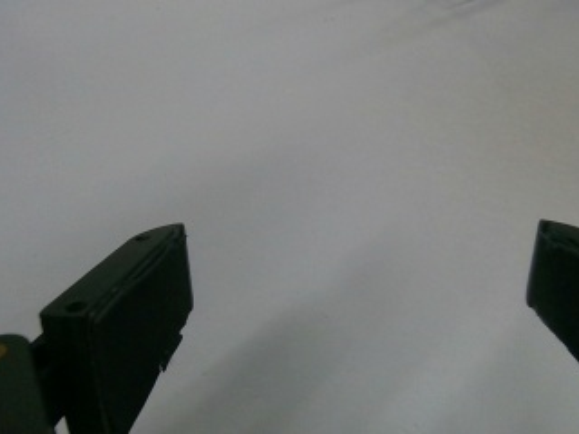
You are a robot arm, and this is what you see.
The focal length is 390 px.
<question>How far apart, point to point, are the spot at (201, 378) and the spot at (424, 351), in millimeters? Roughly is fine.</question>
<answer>approx. 81 millimeters</answer>
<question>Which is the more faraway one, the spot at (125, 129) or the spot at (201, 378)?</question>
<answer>the spot at (125, 129)</answer>
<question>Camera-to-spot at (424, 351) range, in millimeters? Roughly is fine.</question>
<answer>approx. 144 millimeters</answer>
